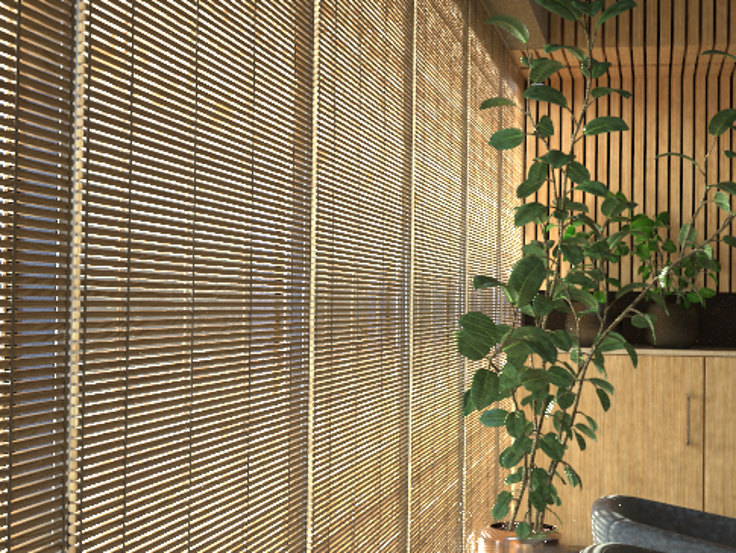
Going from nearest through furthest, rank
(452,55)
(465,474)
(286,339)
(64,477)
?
(64,477) < (286,339) < (452,55) < (465,474)

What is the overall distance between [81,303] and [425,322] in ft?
10.6

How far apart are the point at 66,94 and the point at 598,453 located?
268 inches

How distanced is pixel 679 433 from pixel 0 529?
693cm

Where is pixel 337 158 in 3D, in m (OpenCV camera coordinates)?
(-0.08, -0.33, 3.75)

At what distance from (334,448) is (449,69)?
247 centimetres

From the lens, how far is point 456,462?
19.9 feet

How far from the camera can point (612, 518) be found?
154 inches

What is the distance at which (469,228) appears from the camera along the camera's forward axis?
6.45 meters

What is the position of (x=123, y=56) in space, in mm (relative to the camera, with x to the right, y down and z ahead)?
(-405, -363, 2232)

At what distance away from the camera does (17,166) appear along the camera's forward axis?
186cm

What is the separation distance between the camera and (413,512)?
499 cm

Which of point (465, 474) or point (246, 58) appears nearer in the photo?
point (246, 58)

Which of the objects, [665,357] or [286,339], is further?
[665,357]

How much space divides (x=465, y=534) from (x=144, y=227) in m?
4.34

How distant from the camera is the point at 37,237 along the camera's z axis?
193 cm

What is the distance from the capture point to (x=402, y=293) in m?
4.74

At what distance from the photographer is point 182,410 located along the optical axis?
2528 millimetres

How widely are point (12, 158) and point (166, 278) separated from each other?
621mm

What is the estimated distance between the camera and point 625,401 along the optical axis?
8.37 metres

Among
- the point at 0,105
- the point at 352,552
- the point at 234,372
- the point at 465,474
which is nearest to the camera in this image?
the point at 0,105

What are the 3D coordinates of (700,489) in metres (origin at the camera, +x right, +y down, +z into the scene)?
(2.05, 1.31, 8.27)

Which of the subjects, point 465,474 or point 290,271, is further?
point 465,474
